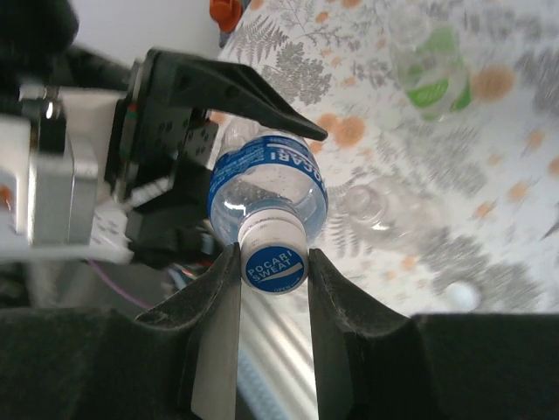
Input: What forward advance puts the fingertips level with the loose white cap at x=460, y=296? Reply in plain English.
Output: The loose white cap at x=460, y=296 is 8.0 centimetres ahead.
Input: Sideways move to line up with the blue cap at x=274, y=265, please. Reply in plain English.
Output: Just about 0.1 centimetres to the left.
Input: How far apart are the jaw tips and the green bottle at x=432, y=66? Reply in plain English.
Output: About 25.6 centimetres.
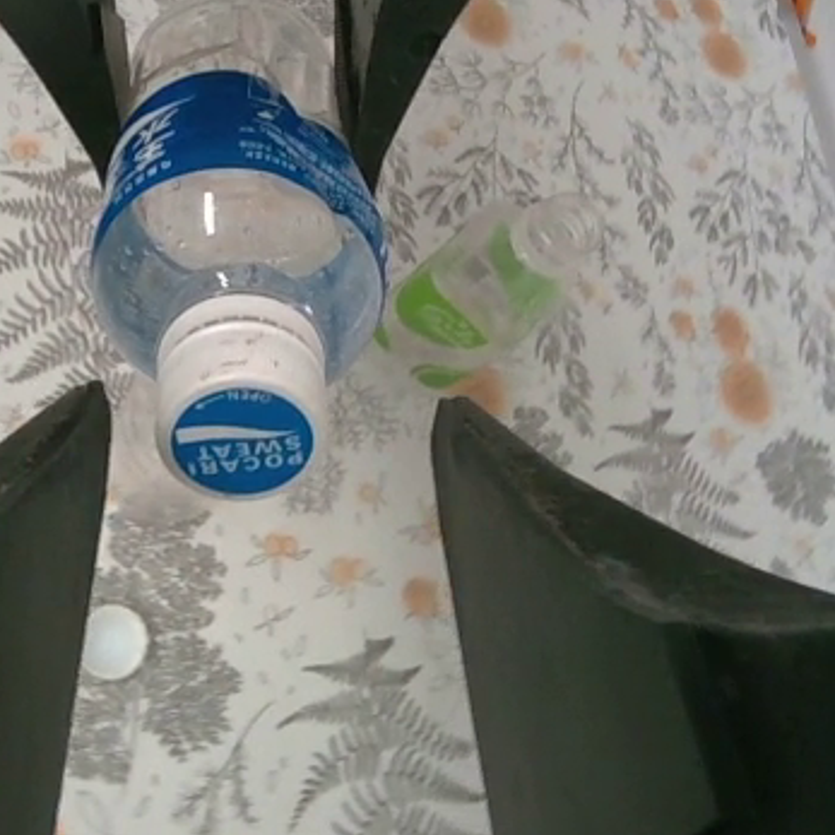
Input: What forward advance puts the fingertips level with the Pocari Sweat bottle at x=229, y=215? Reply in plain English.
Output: The Pocari Sweat bottle at x=229, y=215 is 4.6 centimetres ahead.
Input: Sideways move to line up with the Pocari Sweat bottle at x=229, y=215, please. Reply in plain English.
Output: Just about 0.8 centimetres to the left.
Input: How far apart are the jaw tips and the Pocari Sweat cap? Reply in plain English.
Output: About 1.2 centimetres.
